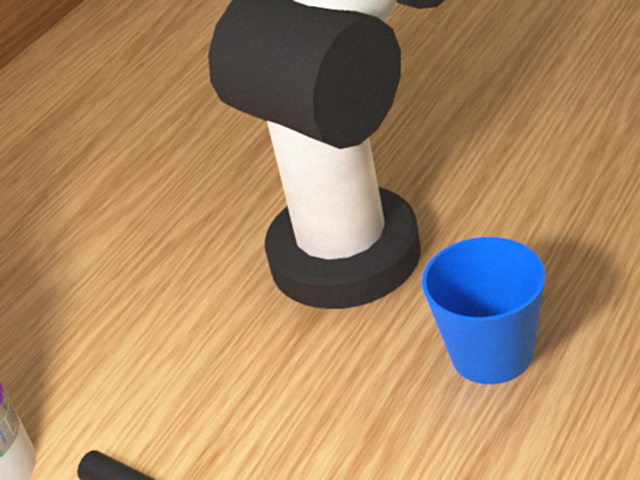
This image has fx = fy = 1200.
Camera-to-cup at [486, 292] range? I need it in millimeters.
roughly 934 mm
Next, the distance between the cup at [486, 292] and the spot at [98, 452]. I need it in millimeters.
roughly 319 mm
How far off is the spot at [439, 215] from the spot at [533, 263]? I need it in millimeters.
roughly 191 mm
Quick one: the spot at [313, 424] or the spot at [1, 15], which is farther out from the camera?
the spot at [1, 15]
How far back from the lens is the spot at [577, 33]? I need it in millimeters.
roughly 1253 mm
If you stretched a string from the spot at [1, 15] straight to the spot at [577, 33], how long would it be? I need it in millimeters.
roughly 652 mm
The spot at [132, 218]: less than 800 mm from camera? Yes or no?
no
